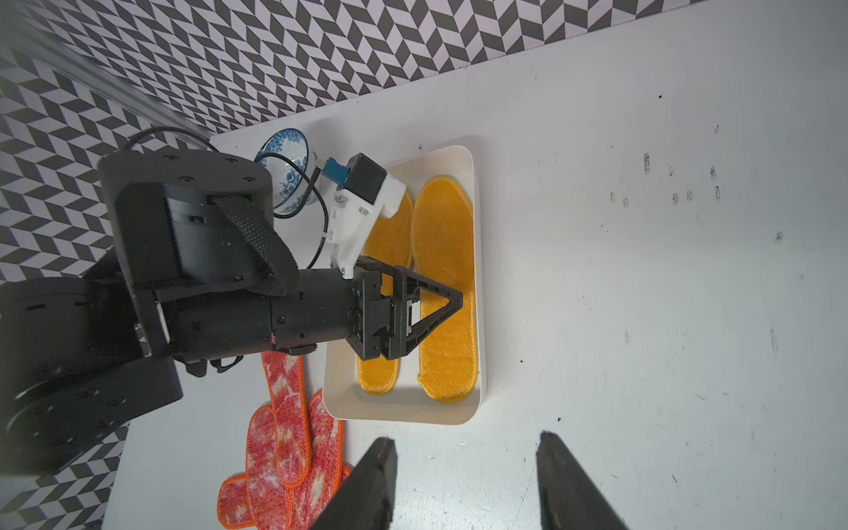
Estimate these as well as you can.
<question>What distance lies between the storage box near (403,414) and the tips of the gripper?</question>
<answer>22.0 cm.</answer>
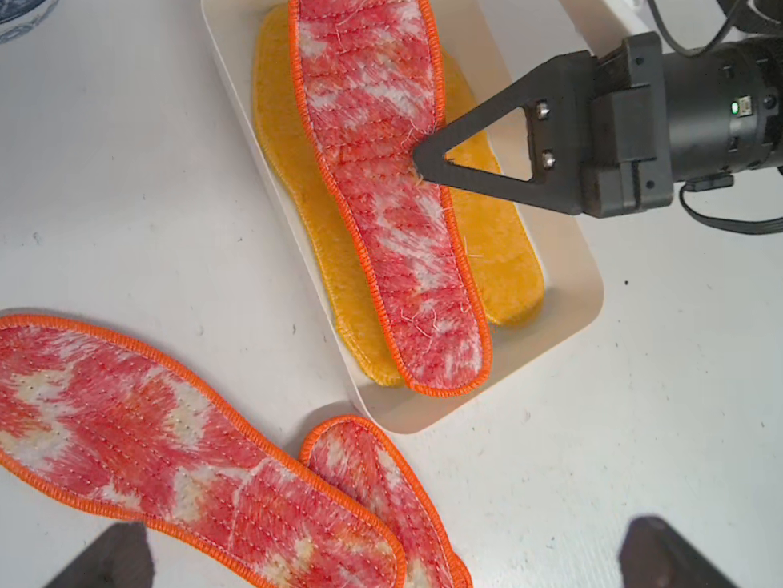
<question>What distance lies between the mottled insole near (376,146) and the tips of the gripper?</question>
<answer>21.1 cm.</answer>
